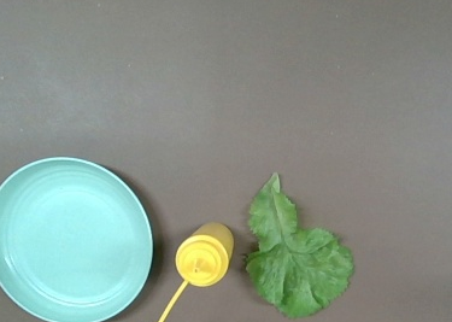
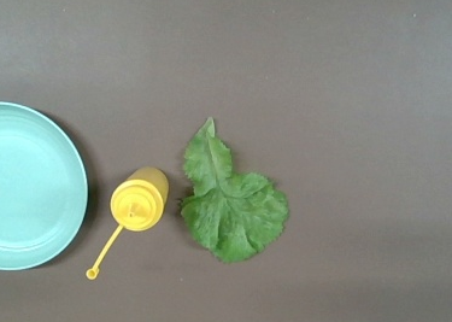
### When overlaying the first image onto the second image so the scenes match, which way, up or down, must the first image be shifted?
Up

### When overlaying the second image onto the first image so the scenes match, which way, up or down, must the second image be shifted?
Down

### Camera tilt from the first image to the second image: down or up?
Down

